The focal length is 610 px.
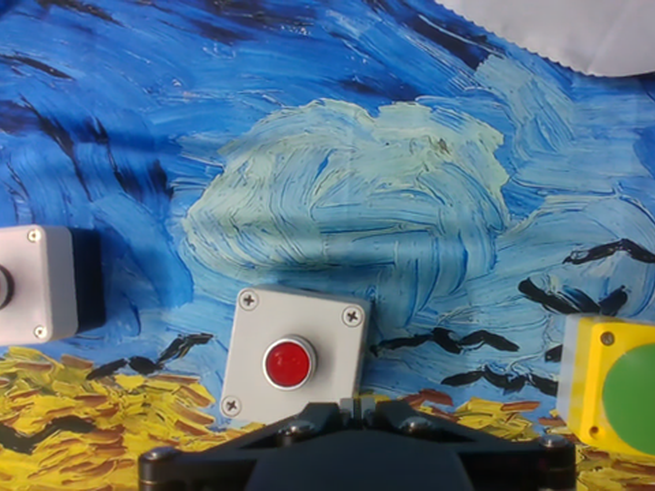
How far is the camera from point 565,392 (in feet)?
1.26

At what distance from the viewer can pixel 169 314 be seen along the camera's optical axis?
441 millimetres

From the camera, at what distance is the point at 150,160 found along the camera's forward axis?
442 mm

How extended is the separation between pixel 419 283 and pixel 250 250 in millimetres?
119

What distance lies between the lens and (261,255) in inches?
16.98

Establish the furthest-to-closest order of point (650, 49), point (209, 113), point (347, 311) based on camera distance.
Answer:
1. point (209, 113)
2. point (650, 49)
3. point (347, 311)

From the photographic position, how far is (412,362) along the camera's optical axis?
418 millimetres

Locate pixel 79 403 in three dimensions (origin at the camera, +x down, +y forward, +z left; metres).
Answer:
(0.110, 0.447, 0.173)

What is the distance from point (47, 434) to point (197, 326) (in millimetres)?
130

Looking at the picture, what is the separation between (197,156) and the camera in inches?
17.23

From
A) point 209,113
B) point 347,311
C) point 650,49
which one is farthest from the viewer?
point 209,113

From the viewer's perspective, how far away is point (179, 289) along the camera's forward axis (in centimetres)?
43.9

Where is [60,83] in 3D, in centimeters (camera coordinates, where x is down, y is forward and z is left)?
(-11.5, 45.2, 18.9)

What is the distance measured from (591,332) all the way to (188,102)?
0.30m

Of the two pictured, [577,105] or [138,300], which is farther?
[138,300]

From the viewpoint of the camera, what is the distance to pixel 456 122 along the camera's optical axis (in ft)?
1.37

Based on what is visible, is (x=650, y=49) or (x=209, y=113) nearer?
(x=650, y=49)

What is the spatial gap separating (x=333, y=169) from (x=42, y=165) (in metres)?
0.21

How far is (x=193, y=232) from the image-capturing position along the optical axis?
1.436ft

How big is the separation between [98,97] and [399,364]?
282 millimetres

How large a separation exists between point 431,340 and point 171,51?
27.2cm

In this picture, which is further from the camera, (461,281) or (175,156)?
(175,156)

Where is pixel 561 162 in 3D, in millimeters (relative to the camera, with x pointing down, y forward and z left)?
(-56, 407, -158)
